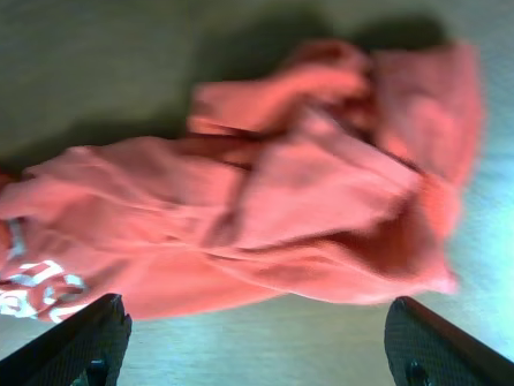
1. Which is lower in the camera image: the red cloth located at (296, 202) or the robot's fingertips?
the robot's fingertips
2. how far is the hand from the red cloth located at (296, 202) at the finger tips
3.9 inches
